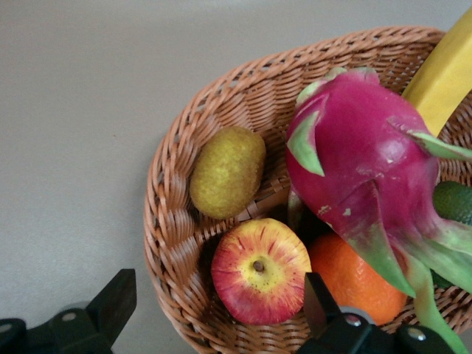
Calculate the end-effector-frame translation, excluding approach, that aligns the gripper with the banana.
(A) 16.9 cm left; 13.2 cm down
(B) 16.9 cm left; 13.2 cm up
(C) 16.9 cm right; 13.2 cm up
(D) 16.9 cm right; 13.2 cm down
(C)
What lateral and vertical jog brings the TCP onto the line toward the apple @ column 261, row 263?
(A) 2.5 cm left; 0.6 cm up
(B) 2.5 cm right; 0.6 cm up
(B)
how far left right up down to get on the brownish-green fruit @ column 225, row 180
(A) 0.2 cm right; 6.0 cm up
(B) 0.2 cm right; 6.0 cm down
(A)
How far does the hand need to go straight ahead to be even with the banana?
(A) 1.0 cm
(B) 3.7 cm
(C) 1.9 cm
(D) 7.1 cm
(D)
i need the depth for the tangerine
(A) 19.2 cm
(B) 38.3 cm
(A)
Tell me the along-axis distance from the gripper's tips to the apple @ column 261, row 263.
2.2 cm
Please say whether the tangerine lies to the right of the robot's hand.
(A) No
(B) Yes
(B)
How far away along the pointing direction is the brownish-green fruit @ column 225, row 180 from the gripper fingertips?
(A) 3.1 cm
(B) 1.5 cm
(A)
